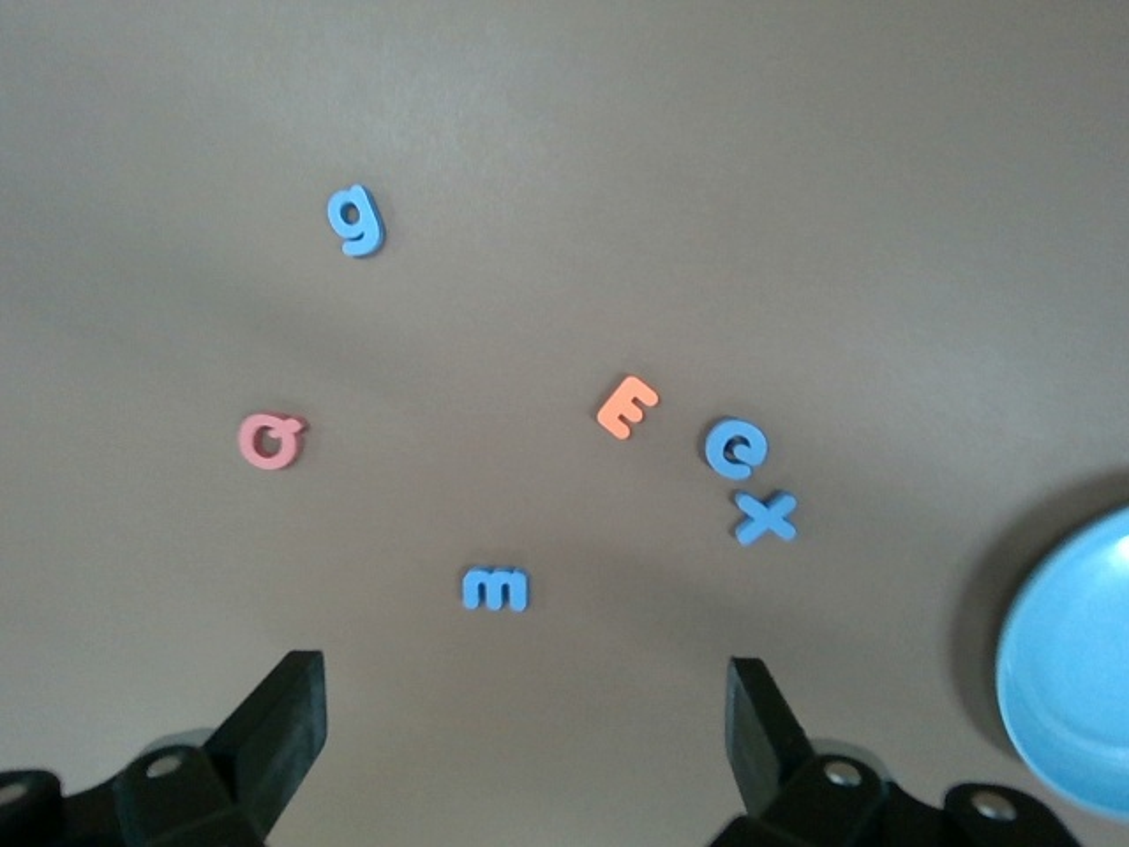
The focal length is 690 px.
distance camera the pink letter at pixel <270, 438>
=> 39.1 centimeters
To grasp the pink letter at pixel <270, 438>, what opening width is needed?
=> 3.5 centimeters
